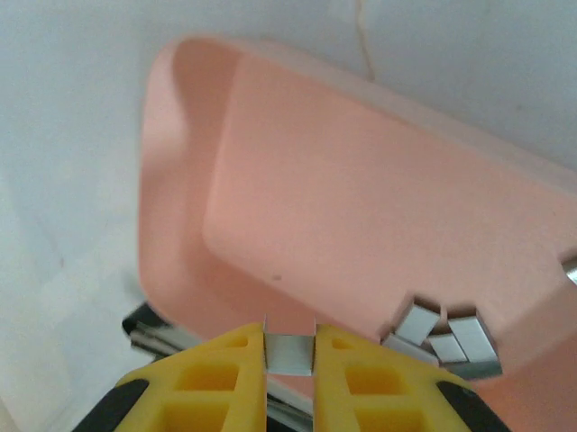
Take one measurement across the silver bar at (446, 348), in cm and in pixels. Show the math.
Physical size ≈ 1.2 cm
Opposite edges: (436, 354), (458, 342)
Apparent size = √((458 − 436)² + (354 − 342)²) = 25 px
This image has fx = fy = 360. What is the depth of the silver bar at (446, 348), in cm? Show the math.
Depth = focal length × physical size / apparent size = 360 × 1.2 / 25 = 17.3 cm
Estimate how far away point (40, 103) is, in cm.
18.6
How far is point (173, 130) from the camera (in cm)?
12.1
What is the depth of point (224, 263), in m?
0.193
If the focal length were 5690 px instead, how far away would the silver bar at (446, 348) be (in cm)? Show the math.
Depth = focal length × physical size / apparent size = 5690 × 1.2 / 25 = 273.1 cm
